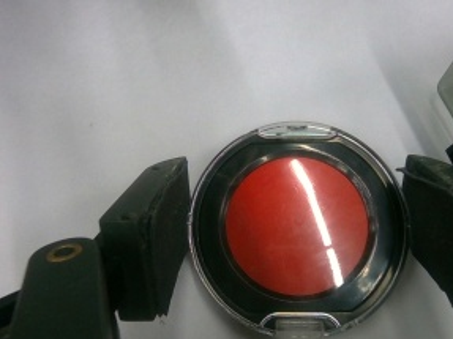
From where this photo was taken, how far away is the red disc in cm? Reply in plain English.
=> The red disc is at a depth of 9.4 centimetres.
Hey, how wide's the red disc in cm? Reply in plain English.
=> The width across the red disc works out to 3.9 centimetres.
